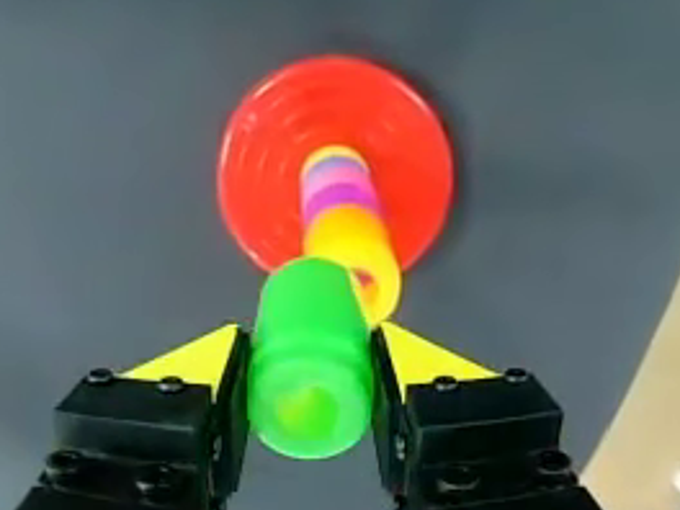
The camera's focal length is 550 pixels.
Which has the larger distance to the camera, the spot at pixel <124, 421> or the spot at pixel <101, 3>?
the spot at pixel <101, 3>
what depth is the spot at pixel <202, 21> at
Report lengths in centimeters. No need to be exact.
roughly 37 centimetres
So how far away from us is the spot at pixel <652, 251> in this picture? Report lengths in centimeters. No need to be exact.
roughly 43 centimetres
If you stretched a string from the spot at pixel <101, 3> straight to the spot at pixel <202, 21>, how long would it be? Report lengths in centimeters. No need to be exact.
roughly 9 centimetres
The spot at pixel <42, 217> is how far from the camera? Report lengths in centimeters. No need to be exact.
roughly 41 centimetres
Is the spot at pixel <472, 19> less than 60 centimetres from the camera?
yes
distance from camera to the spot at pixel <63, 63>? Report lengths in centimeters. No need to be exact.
roughly 38 centimetres
